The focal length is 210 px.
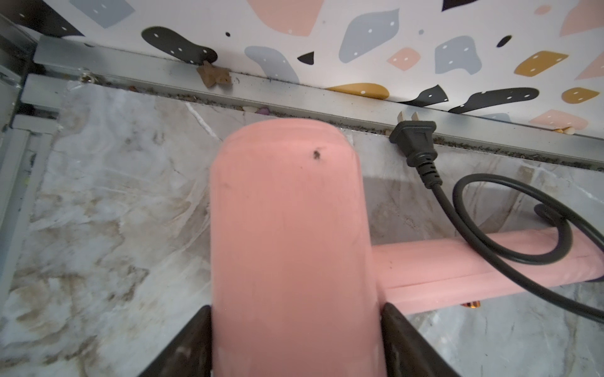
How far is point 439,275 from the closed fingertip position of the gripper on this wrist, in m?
0.071

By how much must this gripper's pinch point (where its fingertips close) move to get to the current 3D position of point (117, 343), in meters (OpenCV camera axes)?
(-0.103, 0.028, 0.025)

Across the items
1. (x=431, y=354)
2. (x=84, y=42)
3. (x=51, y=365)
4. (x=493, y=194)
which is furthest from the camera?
(x=493, y=194)

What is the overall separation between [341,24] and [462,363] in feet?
0.696

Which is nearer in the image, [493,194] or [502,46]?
[502,46]

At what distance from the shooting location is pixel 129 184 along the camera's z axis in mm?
134

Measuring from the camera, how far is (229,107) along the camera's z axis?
0.158m

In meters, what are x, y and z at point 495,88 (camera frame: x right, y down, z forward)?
(0.141, -0.072, 0.151)

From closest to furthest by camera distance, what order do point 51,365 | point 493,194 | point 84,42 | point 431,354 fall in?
1. point 431,354
2. point 51,365
3. point 84,42
4. point 493,194

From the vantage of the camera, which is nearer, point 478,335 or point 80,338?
point 80,338

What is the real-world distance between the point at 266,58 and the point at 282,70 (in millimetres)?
13

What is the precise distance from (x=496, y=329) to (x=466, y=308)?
0.026m

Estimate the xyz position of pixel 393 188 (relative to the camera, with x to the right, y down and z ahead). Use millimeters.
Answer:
(70, -5, 156)

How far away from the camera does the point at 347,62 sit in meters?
0.141

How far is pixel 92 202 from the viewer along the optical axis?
0.130 meters

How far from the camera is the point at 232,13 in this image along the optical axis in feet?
0.377

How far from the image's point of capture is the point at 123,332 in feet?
0.399

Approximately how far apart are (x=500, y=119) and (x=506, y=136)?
1.5cm

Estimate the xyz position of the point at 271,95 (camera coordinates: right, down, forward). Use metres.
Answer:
(-0.020, -0.072, 0.160)

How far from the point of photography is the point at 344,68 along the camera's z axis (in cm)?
14.6

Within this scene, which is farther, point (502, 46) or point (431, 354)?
point (502, 46)

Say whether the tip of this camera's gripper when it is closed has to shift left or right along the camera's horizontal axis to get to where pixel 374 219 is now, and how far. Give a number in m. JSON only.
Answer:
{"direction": "right", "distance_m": 0.054}

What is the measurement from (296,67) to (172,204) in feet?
0.392

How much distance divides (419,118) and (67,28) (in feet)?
0.819

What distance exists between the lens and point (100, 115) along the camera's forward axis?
0.457 feet

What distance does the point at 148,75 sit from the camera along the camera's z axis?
0.148m

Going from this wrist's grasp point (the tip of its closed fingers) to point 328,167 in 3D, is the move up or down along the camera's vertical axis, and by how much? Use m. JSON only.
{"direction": "up", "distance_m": 0.060}
